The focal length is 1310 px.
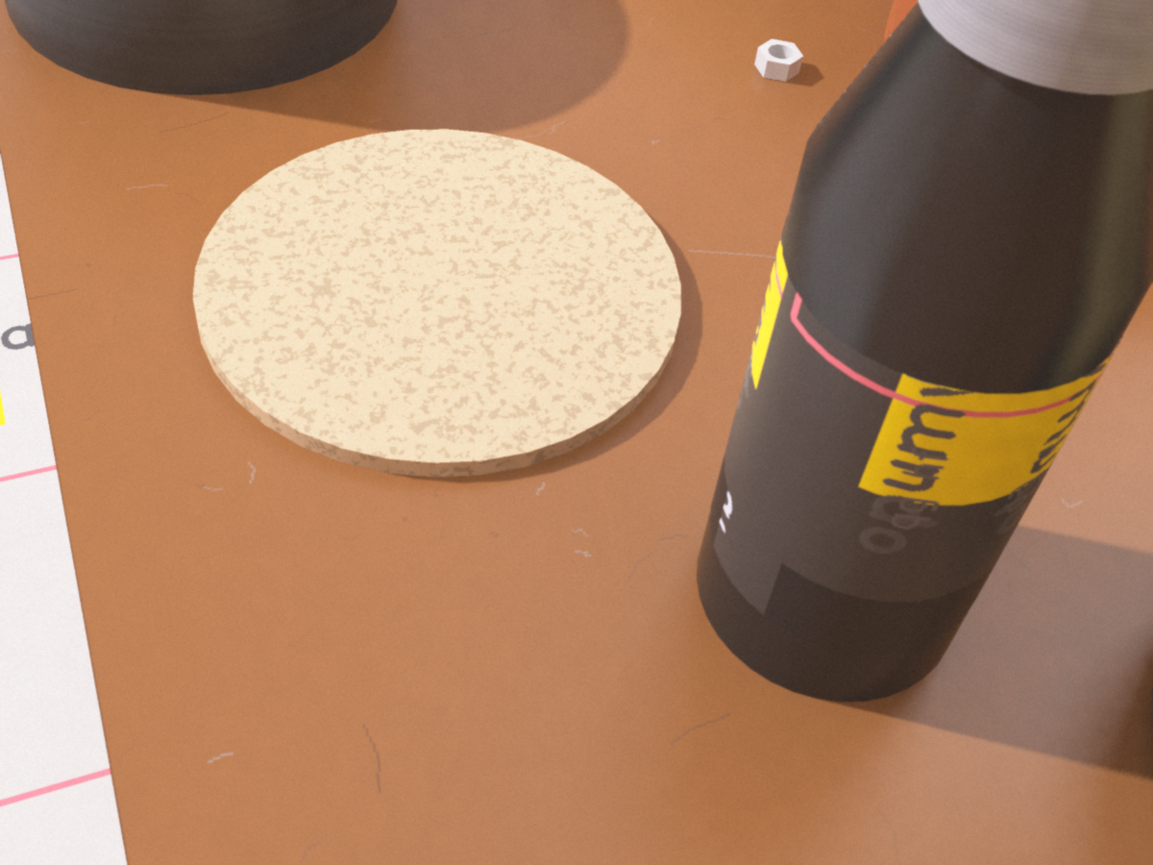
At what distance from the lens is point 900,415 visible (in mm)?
159

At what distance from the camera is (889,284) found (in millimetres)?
148

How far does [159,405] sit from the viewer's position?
0.779 ft

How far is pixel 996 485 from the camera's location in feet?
0.55

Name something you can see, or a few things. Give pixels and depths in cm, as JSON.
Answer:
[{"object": "nut", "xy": [778, 60], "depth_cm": 31.8}]

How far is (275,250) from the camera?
10.27 inches

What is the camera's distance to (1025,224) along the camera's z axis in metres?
0.14

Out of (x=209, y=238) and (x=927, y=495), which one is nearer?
(x=927, y=495)

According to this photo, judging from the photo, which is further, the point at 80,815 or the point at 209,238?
the point at 209,238

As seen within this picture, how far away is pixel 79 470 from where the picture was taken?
0.23 meters

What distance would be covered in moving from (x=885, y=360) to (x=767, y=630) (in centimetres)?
6.2

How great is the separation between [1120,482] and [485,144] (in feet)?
0.49

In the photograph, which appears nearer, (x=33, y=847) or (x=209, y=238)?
(x=33, y=847)

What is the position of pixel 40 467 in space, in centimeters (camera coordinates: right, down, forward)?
(-9.2, 0.6, 22.6)

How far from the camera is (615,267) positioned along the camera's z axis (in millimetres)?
266

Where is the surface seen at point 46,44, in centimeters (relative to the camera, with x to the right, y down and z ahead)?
(-12.1, -8.8, 29.9)

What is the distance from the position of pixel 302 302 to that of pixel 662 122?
102mm

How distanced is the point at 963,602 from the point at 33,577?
14.6 centimetres
